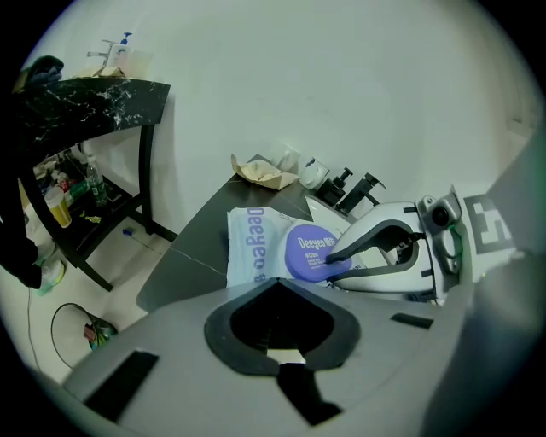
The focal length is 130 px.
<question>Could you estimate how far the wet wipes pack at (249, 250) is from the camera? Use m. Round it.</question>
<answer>0.10 metres</answer>
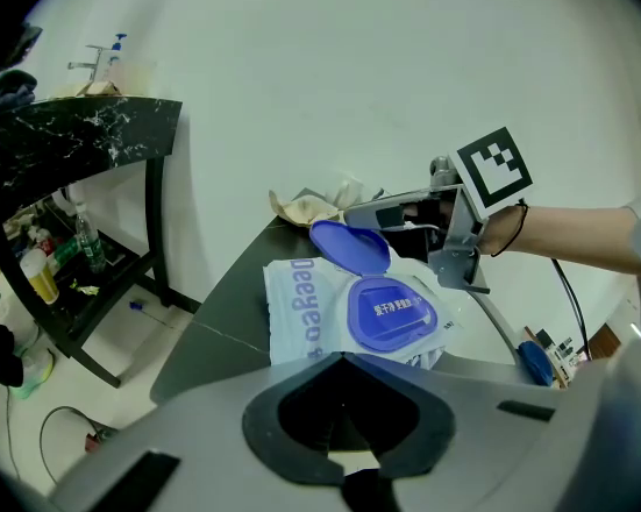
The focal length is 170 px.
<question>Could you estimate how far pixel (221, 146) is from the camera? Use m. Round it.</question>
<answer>0.39 metres</answer>
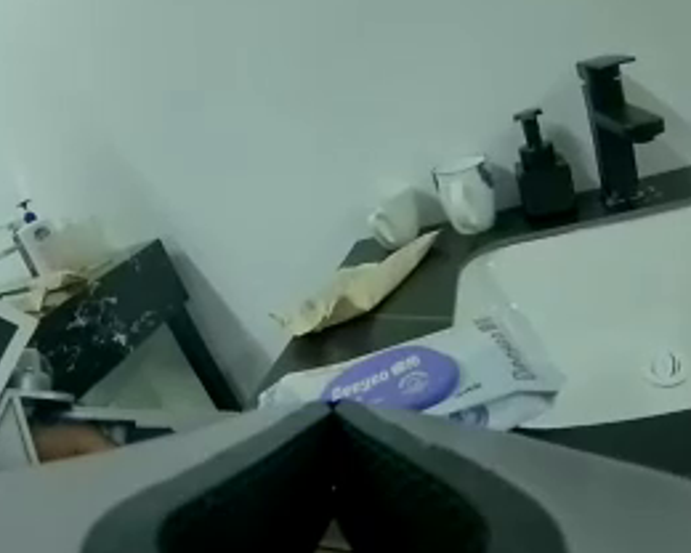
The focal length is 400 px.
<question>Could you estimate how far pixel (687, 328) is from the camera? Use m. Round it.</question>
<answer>0.28 metres</answer>
